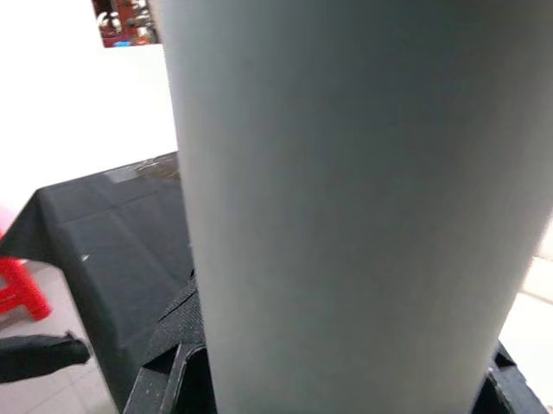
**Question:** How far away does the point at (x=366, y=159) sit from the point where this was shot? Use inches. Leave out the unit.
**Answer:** 1.5

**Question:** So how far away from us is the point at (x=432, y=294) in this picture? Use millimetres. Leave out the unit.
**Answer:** 46

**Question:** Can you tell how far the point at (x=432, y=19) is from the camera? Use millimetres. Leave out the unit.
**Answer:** 33

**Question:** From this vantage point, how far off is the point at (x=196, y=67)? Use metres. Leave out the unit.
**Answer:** 0.039

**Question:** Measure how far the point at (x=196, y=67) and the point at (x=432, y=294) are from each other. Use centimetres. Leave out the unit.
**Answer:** 4.1

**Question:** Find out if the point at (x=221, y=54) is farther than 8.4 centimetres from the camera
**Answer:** nope

